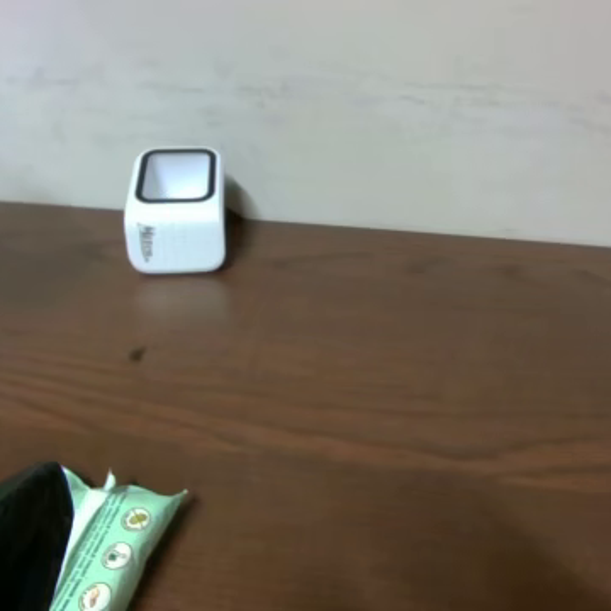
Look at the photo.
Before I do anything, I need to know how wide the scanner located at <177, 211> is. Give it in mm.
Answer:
I'd estimate 88 mm.
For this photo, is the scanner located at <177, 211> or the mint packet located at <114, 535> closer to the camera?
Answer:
The mint packet is nearer.
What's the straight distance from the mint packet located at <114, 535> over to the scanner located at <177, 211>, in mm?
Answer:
That's roughly 306 mm.
